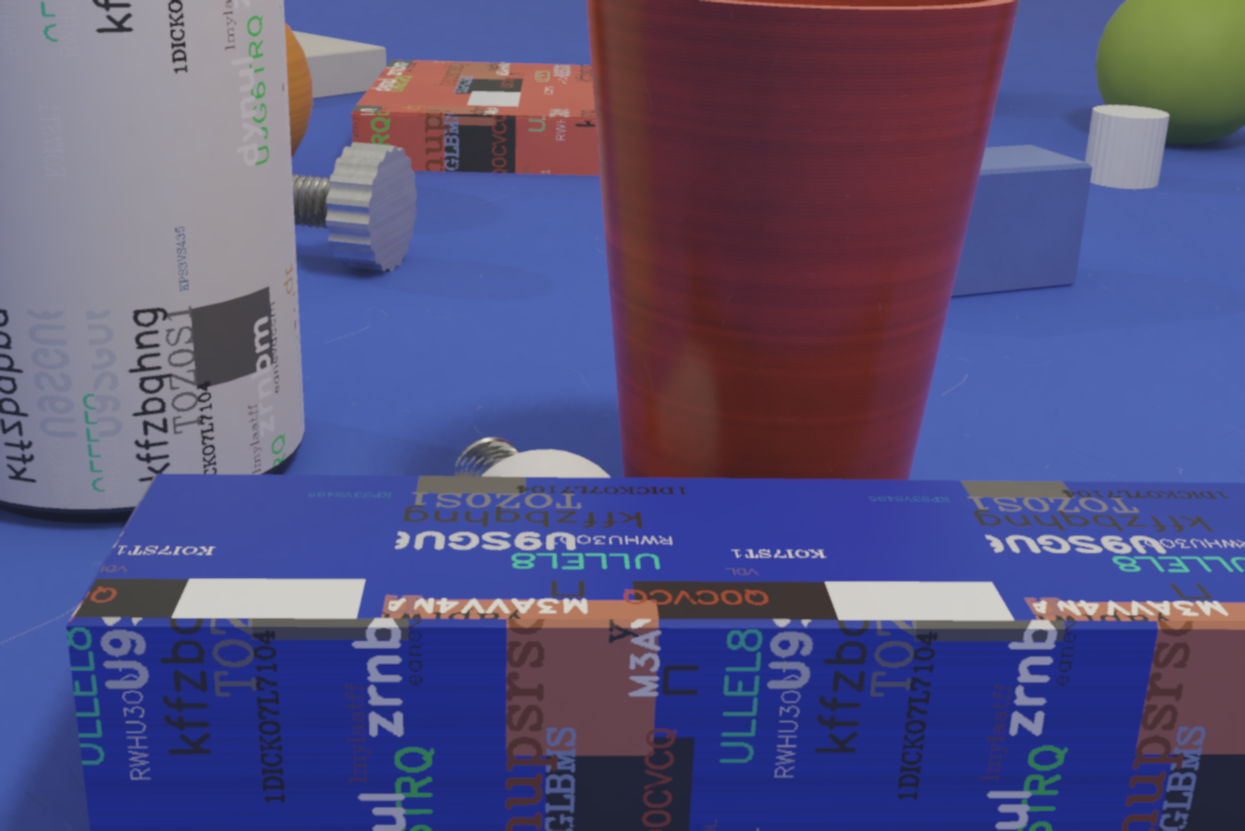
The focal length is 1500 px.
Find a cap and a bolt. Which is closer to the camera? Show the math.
Cap: at (1126, 146), depth ~ 60.4 cm
Bolt: at (362, 205), depth ~ 44.2 cm
Compare the depths: 44.2 < 60.4
Answer: bolt
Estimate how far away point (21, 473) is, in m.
0.29
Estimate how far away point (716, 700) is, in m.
0.20
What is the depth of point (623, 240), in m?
0.26
